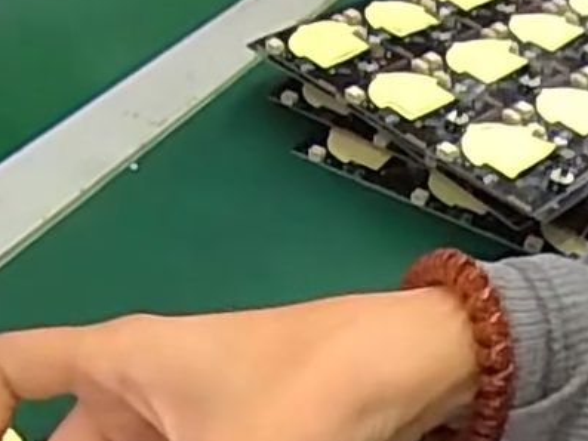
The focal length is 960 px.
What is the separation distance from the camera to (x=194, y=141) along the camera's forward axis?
0.42 m

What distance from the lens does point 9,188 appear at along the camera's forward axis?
1.255 feet

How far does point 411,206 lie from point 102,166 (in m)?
0.13

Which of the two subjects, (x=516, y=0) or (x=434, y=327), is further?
(x=516, y=0)

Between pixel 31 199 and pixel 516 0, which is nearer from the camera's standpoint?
pixel 31 199

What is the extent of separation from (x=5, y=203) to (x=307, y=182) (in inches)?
4.74

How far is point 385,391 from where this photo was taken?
226 millimetres

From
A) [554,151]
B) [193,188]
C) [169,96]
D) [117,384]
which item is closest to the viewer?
[117,384]

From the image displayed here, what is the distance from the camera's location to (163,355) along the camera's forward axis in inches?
9.23

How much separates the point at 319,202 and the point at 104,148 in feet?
0.32

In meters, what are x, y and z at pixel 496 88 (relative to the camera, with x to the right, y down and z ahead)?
(0.085, -0.055, 0.393)

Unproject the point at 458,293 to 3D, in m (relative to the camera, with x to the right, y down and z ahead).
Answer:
(0.041, 0.018, 0.238)

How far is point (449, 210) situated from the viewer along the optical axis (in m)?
0.39

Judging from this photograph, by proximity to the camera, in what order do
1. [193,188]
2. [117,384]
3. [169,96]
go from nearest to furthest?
[117,384]
[193,188]
[169,96]

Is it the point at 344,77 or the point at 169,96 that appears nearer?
the point at 344,77

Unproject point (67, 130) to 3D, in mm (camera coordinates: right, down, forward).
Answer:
(-97, -39, 414)

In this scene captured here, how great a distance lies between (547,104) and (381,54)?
76 mm

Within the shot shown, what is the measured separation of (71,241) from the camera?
358 millimetres

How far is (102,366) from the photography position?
0.24 metres

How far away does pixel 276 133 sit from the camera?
0.42 m

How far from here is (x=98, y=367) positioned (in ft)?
0.77

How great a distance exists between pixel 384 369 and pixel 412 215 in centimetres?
17.0
